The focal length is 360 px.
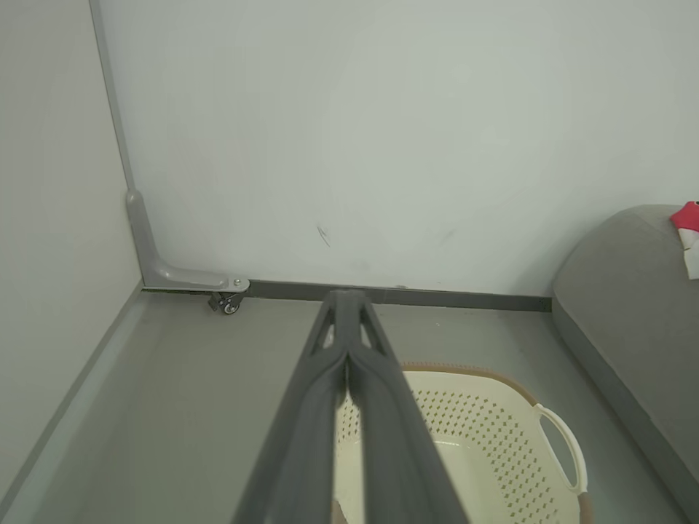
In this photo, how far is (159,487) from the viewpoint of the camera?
0.47m

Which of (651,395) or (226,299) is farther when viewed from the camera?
(226,299)

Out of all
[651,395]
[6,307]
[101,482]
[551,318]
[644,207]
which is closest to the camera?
[6,307]

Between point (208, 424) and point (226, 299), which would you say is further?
point (226, 299)

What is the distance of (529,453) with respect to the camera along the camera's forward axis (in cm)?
47.3

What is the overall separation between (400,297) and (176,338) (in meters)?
0.46

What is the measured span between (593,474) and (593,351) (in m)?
0.21

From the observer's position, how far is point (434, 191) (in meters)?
0.66

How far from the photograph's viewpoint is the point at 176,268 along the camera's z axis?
679mm

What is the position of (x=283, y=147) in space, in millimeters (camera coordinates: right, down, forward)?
(-111, -192, 595)

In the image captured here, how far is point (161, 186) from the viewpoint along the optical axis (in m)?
0.61

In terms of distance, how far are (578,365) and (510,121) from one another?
1.667ft

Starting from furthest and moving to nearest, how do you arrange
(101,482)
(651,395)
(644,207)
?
(644,207)
(651,395)
(101,482)

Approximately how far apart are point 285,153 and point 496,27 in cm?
37.7

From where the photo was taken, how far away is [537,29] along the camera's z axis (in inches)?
20.21

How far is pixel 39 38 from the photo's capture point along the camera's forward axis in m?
0.36

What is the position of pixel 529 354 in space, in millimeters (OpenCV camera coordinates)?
(371, 191, 738)

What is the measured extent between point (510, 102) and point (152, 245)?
2.185 feet

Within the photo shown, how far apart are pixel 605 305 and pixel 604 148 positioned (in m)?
0.28

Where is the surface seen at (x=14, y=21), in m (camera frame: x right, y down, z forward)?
(-0.329, -0.236, 0.323)

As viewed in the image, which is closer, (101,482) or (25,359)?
(25,359)

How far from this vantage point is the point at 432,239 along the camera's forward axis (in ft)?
2.38

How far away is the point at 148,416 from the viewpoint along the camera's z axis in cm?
54.0
